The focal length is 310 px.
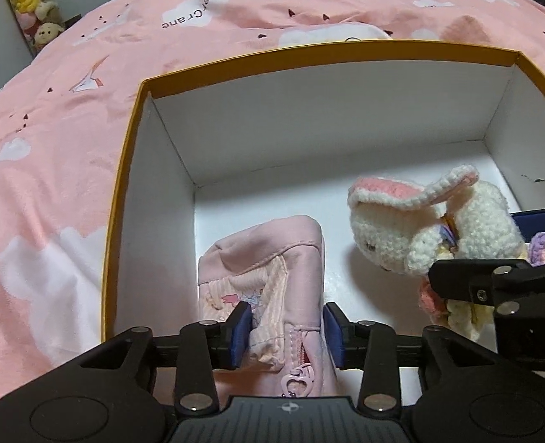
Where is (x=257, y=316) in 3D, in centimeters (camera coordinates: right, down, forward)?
(-0.7, 4.2, 13.6)

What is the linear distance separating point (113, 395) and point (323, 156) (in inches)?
9.44

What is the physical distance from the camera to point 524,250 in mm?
105

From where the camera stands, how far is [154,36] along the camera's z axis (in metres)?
0.468

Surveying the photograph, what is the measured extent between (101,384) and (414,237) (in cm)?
14.1

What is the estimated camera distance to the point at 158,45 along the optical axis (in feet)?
1.401

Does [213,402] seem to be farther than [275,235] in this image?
No

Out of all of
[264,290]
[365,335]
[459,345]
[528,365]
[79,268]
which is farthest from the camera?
[79,268]

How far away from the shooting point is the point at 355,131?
0.791ft

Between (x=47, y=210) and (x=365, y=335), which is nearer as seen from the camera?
(x=365, y=335)

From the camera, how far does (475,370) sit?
5.9 centimetres

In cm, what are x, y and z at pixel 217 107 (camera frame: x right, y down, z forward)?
(-3.8, -7.7, 20.2)

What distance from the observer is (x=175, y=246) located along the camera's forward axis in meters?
0.191

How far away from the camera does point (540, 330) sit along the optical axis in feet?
0.172

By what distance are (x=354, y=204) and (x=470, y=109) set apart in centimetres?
16.7

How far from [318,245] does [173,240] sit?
9.7 cm

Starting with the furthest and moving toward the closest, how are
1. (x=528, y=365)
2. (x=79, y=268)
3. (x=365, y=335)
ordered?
1. (x=79, y=268)
2. (x=365, y=335)
3. (x=528, y=365)

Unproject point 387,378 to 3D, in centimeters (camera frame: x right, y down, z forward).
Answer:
(2.7, 3.7, 6.4)

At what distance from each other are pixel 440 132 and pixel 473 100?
1.81 inches

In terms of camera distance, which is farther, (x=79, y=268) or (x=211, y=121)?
(x=211, y=121)

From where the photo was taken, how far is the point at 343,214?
0.776 feet

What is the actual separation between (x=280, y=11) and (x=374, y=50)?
13.95 inches

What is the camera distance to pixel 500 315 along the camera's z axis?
0.065 meters
